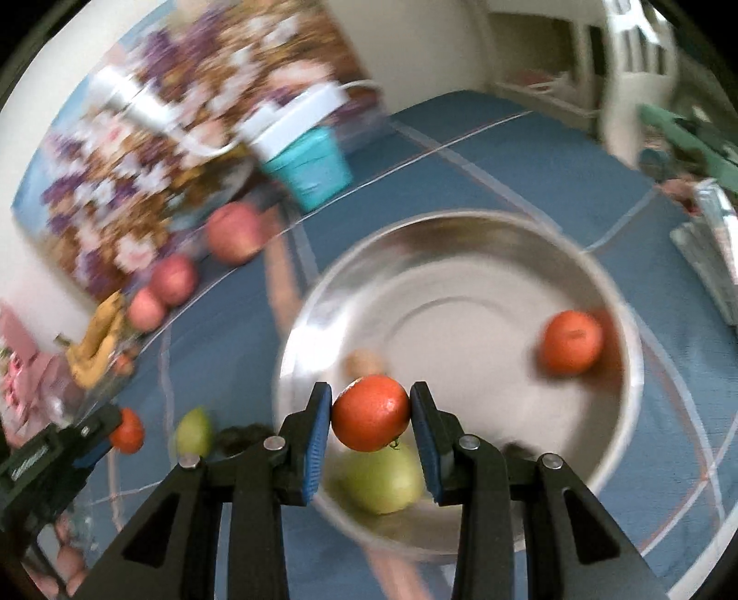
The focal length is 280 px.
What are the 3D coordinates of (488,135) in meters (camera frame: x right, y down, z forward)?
(0.154, -0.232, 0.286)

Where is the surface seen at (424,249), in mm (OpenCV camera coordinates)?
(44, -54, 219)

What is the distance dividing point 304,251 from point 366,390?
0.689 ft

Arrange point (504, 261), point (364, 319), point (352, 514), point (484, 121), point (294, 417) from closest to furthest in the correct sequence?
point (294, 417) → point (352, 514) → point (504, 261) → point (364, 319) → point (484, 121)

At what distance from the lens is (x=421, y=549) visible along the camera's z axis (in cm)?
10.9

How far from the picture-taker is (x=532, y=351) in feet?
0.543

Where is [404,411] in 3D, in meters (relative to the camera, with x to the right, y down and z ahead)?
(0.015, 0.039, 0.111)

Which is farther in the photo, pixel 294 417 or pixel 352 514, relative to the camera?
pixel 352 514

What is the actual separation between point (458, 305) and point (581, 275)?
9.4 centimetres

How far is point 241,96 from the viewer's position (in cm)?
25.6

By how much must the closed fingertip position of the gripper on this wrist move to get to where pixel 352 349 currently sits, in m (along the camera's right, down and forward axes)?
(-0.013, -0.012, 0.086)

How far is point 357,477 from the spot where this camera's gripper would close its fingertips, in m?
0.058

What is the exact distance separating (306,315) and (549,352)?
0.555 feet

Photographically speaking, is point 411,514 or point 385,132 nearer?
point 411,514

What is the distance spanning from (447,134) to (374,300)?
271 mm

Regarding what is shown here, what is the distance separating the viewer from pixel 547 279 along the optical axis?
0.172m

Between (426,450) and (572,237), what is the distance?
21.5 centimetres

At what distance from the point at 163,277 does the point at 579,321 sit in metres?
0.450

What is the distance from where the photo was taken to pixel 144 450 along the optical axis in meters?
0.254

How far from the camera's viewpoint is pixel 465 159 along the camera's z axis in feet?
0.904

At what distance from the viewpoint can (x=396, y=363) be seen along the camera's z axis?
7.85 inches

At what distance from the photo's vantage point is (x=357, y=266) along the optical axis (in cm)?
22.0

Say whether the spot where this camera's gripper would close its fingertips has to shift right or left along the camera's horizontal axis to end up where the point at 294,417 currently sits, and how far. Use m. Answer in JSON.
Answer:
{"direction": "left", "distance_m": 0.028}

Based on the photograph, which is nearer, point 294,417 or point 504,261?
point 294,417

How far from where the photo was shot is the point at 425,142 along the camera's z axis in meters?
0.320

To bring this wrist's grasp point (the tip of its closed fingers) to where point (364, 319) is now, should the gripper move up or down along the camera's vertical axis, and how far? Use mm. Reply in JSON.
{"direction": "up", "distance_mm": 34}

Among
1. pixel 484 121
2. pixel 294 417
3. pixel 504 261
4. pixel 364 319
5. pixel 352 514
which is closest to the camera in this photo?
pixel 294 417
